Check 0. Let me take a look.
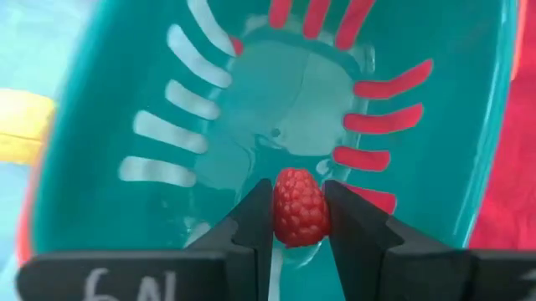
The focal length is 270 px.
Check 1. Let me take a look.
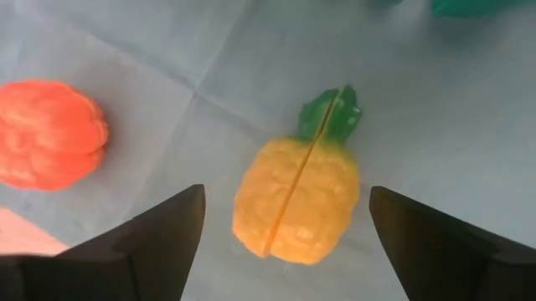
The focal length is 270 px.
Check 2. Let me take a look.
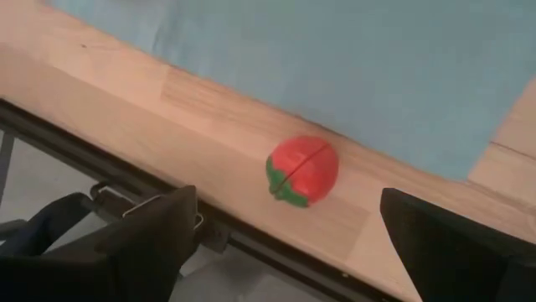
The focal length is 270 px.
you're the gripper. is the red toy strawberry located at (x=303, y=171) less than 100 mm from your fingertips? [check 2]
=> yes
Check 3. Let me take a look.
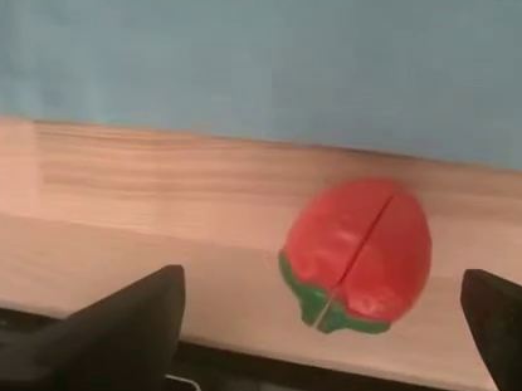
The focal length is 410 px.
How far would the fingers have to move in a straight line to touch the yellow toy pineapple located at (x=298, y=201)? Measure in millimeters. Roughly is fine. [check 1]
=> 7 mm
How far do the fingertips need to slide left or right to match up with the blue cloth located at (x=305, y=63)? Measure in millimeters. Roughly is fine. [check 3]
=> 7 mm to the left
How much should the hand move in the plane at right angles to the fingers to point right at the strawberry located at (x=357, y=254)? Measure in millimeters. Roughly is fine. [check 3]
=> 6 mm to the right, 9 mm up
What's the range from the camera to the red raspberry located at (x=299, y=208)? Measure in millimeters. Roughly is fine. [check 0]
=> 99 mm
